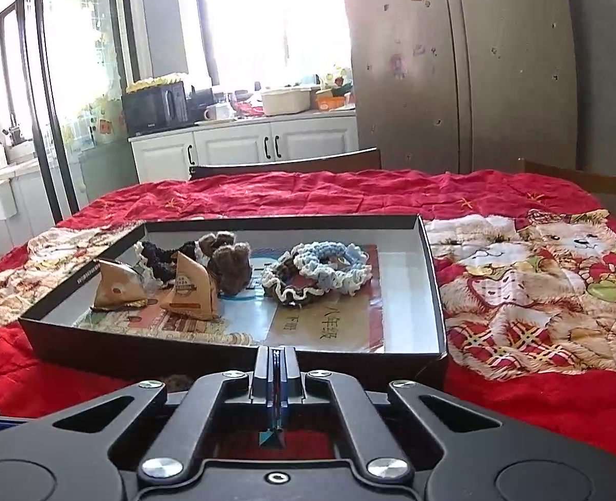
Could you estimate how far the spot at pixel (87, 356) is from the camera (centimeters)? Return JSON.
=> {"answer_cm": 23.8}
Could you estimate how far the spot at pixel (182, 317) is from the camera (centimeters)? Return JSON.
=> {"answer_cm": 30.0}
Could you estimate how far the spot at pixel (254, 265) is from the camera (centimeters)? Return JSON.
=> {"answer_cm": 37.6}
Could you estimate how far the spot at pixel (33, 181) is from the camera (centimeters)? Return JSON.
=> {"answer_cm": 212.5}
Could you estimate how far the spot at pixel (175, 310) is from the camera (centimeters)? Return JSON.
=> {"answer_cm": 30.1}
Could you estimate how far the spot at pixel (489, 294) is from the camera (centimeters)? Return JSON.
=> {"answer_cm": 29.8}
